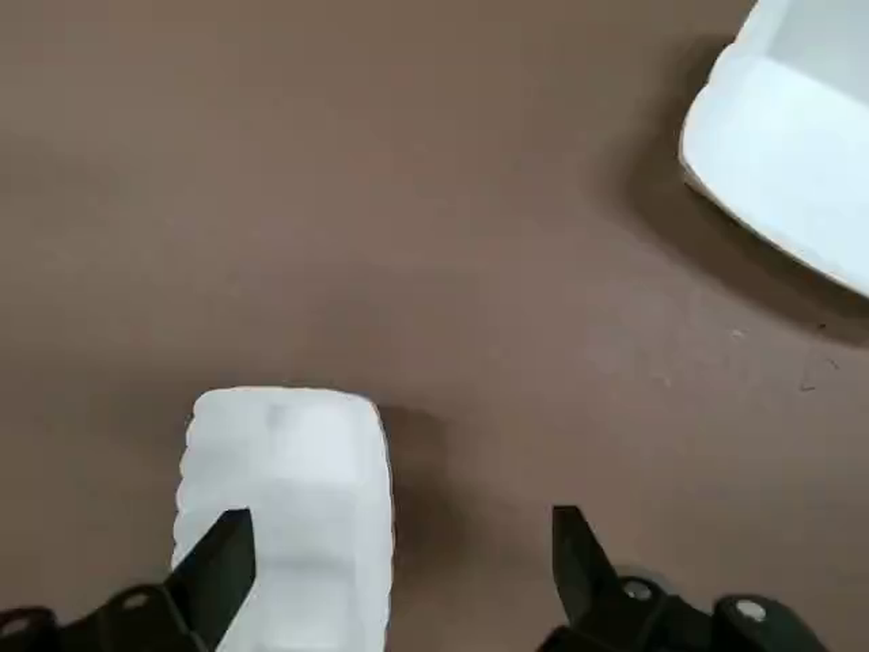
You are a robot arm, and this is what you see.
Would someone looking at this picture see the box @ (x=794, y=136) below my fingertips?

no

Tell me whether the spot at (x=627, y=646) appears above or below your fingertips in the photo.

below

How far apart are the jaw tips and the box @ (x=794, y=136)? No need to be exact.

about 237 mm

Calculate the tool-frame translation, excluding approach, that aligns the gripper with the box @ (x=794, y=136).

right 171 mm, up 131 mm

